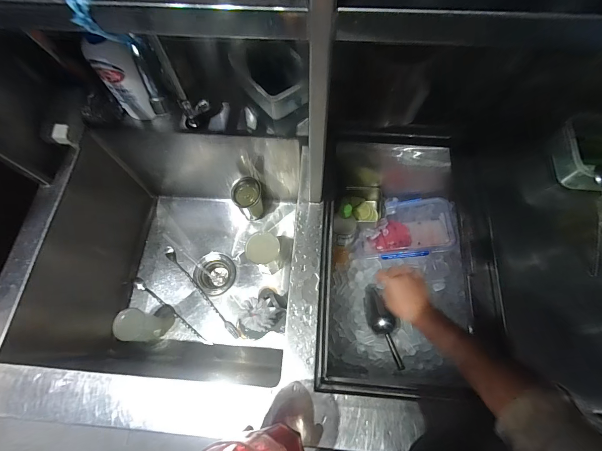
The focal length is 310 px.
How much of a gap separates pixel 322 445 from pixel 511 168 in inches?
25.79

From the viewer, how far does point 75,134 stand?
0.597 meters

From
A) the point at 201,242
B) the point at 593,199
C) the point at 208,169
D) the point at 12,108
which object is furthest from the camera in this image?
the point at 208,169

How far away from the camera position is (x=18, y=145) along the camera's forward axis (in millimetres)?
619

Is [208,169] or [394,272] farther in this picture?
[208,169]

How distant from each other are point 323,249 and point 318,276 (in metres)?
0.054

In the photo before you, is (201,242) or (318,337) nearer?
(318,337)

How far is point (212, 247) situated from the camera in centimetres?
85.0

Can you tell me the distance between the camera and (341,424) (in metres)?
0.439

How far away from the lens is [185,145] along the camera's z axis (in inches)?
35.39

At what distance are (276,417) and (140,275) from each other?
1.863 ft

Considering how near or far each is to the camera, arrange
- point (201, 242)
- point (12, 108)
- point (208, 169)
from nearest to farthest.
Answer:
point (12, 108), point (201, 242), point (208, 169)

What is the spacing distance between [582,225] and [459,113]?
293 mm

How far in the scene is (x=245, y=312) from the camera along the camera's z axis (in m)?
0.659

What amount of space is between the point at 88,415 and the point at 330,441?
0.352 m

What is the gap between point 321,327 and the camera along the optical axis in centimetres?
50.7

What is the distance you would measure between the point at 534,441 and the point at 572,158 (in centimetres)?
46.2

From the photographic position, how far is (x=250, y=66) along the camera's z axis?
0.590 meters

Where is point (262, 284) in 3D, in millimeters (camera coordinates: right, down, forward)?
(-102, 157, 822)

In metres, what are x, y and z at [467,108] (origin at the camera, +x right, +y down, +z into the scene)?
(0.317, -0.222, 0.584)

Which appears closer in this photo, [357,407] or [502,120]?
[357,407]

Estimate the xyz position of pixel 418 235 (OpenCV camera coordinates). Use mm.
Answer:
(337, 28, 880)

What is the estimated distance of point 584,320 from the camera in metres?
0.587
